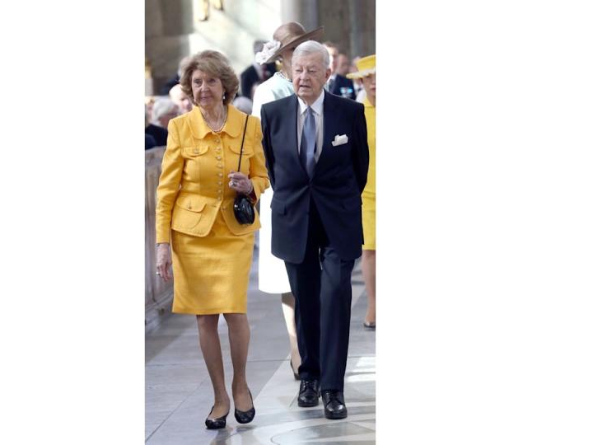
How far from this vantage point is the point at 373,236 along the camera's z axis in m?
8.37

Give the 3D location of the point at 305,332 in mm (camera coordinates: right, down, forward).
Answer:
(41, 516, 6499)

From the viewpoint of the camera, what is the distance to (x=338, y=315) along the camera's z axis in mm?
6097

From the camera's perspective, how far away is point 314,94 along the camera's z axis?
6121 millimetres

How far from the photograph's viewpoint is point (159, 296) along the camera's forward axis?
9.80 metres

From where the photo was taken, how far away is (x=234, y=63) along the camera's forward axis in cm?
2354

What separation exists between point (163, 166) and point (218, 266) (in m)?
0.50

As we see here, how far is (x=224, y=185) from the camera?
19.6 feet

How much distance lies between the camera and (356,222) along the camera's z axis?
6.17 m

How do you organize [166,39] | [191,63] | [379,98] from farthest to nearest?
1. [166,39]
2. [191,63]
3. [379,98]

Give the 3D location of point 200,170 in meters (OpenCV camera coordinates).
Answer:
(-0.41, -0.22, 5.93)

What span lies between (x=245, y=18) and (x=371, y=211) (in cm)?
1567

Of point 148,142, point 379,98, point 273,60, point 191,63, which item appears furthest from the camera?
point 148,142

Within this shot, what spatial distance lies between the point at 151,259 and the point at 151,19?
14.0 m

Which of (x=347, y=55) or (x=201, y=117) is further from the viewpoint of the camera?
(x=347, y=55)

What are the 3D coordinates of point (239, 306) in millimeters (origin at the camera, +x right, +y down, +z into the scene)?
(-250, 366, 6042)

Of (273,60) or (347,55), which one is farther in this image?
(347,55)

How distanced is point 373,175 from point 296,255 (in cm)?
228

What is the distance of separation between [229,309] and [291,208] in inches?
21.6

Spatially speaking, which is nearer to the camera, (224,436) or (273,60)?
(224,436)

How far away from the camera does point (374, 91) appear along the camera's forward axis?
8257 millimetres

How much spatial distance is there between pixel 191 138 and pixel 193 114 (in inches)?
4.5

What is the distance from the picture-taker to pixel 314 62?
239 inches
